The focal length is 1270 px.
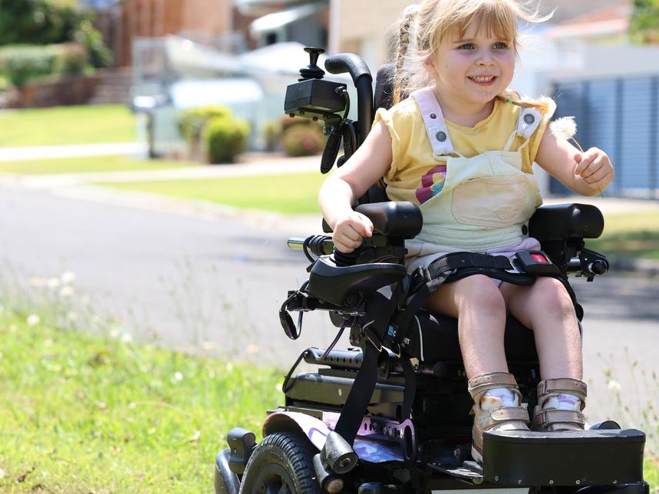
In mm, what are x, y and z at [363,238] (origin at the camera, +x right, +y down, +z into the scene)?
(86, -20, 3227)

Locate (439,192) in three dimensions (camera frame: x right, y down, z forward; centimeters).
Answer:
(29, -14, 335)

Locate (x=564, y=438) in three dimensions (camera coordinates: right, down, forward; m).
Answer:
(0.53, 0.43, 2.87)

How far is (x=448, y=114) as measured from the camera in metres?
3.45

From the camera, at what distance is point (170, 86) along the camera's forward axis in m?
35.7

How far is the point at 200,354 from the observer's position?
718 centimetres

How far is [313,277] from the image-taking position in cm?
324

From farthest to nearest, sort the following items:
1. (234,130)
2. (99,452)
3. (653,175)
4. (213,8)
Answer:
(213,8) > (234,130) > (653,175) > (99,452)

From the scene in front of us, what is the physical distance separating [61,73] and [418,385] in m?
47.2

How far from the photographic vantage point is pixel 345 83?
386cm

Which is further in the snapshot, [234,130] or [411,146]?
[234,130]

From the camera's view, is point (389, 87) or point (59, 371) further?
point (59, 371)

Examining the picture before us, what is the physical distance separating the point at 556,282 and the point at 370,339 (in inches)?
19.0

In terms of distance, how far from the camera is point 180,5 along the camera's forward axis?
52.5m

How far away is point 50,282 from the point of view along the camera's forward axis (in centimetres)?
718

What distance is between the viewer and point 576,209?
3.35 meters

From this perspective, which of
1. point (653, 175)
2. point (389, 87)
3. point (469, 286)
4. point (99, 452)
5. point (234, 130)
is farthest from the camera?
point (234, 130)

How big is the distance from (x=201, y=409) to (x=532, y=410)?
2.60 metres

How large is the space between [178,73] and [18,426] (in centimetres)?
3288

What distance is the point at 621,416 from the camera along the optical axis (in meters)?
5.75

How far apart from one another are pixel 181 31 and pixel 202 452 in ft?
160

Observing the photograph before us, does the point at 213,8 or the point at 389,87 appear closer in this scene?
the point at 389,87

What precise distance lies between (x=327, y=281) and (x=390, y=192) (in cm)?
44
